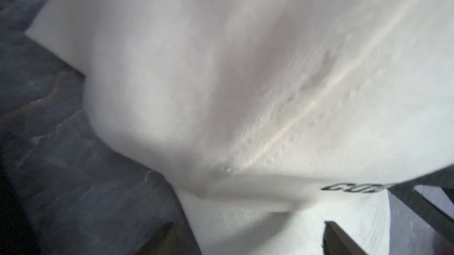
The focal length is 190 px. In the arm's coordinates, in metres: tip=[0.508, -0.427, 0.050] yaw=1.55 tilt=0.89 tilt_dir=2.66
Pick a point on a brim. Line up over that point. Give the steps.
Brim: pixel (261, 249)
Spot straight below the gripper: (238, 229)
Error right in the image ≈ 0.014 m
Error up in the image ≈ -0.011 m
Image right, in the arm's axes = (cos(yaw), sin(yaw)) = (cos(1.55), sin(1.55)) = (0.021, 1.000)
Image up, in the arm's axes = (-sin(yaw), cos(yaw)) = (-1.000, 0.021)
Move = error right × image right + error up × image up = 0.014 × (0.021, 1.000) + (-0.011) × (-1.000, 0.021) = (0.011, 0.014) m
Target = tip + move = (0.508, -0.427) + (0.011, 0.014) = (0.519, -0.413) m
Distance to move = √(0.011² + 0.014²) = 0.018 m
Lined up already (within 0.02 m)? 0.018 < 0.02, so yes
